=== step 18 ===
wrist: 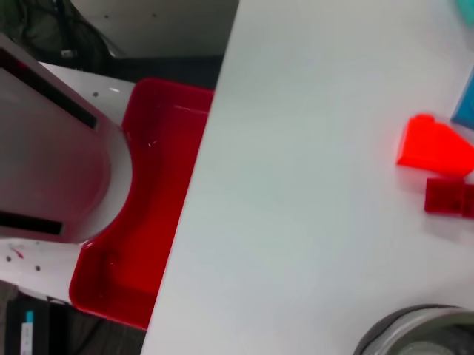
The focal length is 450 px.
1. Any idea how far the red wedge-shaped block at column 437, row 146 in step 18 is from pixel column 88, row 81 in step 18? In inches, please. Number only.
28.0
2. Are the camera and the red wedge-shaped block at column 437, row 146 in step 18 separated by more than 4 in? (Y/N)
Y
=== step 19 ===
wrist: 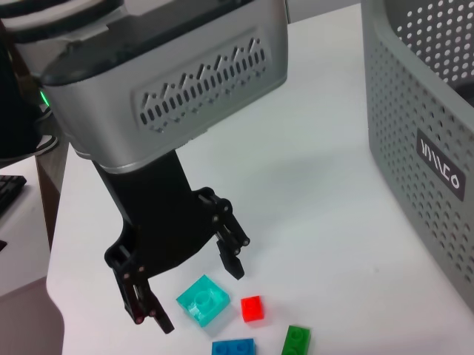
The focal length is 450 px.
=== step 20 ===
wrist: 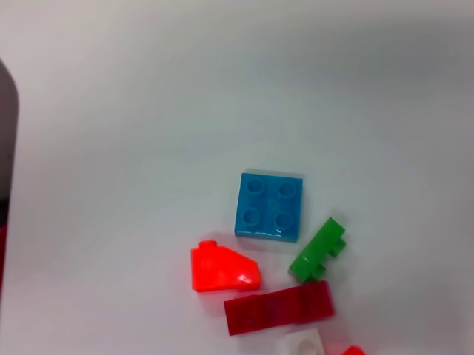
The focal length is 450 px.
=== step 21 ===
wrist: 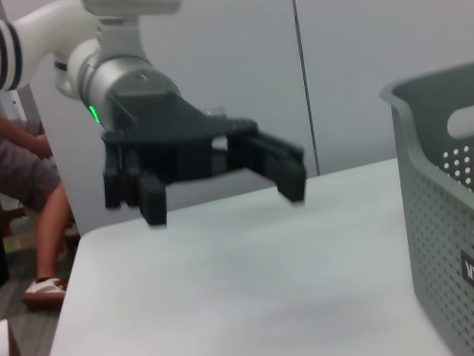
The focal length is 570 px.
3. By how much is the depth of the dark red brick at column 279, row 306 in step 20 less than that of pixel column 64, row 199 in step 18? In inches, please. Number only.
13.9
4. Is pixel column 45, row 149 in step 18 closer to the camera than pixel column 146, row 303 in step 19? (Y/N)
N
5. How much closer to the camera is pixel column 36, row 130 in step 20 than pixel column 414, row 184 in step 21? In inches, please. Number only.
7.0
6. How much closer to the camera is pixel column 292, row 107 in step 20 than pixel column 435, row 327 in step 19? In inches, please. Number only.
2.6
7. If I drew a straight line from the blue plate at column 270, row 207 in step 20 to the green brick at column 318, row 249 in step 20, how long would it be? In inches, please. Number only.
1.2
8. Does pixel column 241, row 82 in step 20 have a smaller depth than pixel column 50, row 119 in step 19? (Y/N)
Y
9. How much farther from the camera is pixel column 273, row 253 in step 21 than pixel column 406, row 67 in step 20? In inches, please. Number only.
15.0
